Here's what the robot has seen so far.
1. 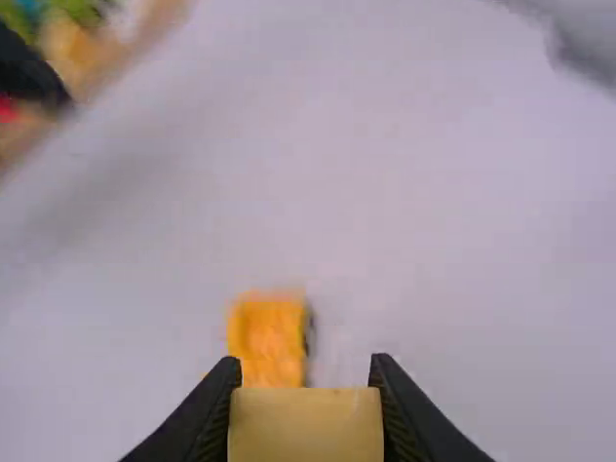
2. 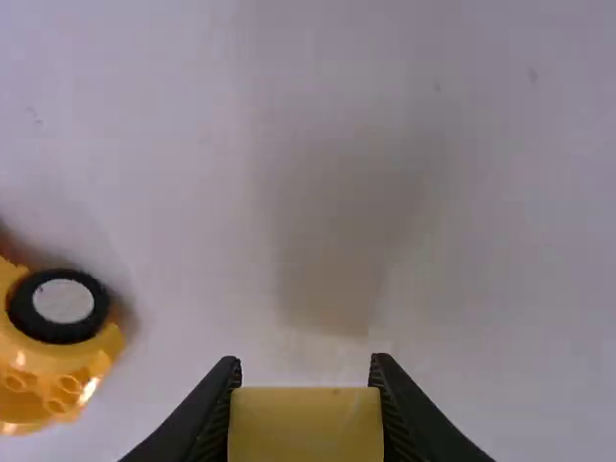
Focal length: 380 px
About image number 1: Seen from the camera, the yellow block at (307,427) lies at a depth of 8 centimeters.
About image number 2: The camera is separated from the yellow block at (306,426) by 8 centimeters.
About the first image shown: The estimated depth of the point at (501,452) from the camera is 23 centimeters.
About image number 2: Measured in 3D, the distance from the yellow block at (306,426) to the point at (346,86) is 7 centimeters.
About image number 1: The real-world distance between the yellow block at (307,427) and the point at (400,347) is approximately 20 centimeters.
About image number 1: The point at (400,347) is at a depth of 26 centimeters.
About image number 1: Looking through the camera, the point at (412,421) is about 6 centimeters away.
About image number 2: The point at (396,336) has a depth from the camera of 12 centimeters.
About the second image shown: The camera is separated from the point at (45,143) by 11 centimeters.
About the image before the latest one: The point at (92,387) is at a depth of 30 centimeters.
